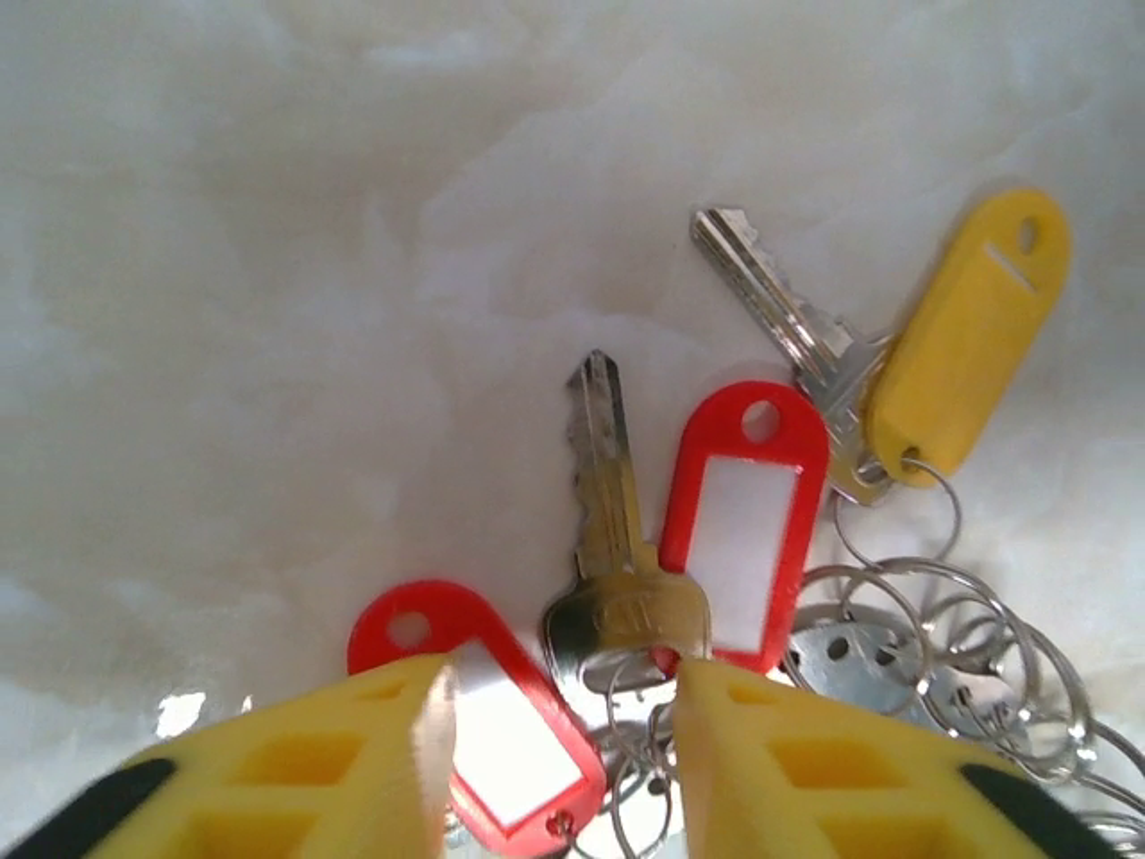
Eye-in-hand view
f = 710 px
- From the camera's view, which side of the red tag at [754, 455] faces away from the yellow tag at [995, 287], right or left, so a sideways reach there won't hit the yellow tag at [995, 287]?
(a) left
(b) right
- (a) left
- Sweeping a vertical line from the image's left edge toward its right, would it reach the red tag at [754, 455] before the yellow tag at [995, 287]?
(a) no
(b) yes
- (b) yes
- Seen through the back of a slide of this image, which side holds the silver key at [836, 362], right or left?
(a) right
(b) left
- (b) left
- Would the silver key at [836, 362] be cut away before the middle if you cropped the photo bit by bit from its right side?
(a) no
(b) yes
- (b) yes
